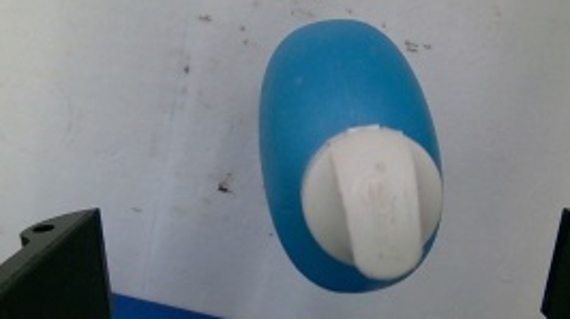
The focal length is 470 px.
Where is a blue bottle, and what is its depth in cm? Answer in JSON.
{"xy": [350, 148], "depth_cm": 10.5}
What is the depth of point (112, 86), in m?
0.29
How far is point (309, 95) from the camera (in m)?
0.13
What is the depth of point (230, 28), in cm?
28.0
